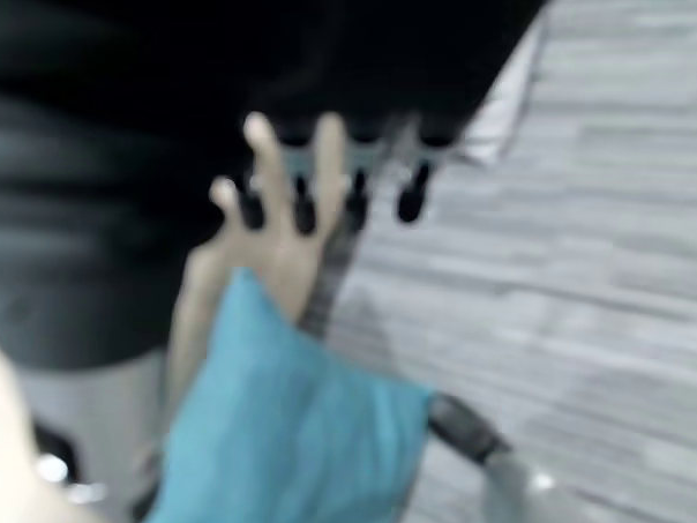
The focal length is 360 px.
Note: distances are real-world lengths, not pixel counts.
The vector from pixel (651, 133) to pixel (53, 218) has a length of 88.1 cm.
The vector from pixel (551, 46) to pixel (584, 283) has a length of 56.2 cm.
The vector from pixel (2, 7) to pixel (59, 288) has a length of 8.9 cm.
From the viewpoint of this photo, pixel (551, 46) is 84.6 cm away.
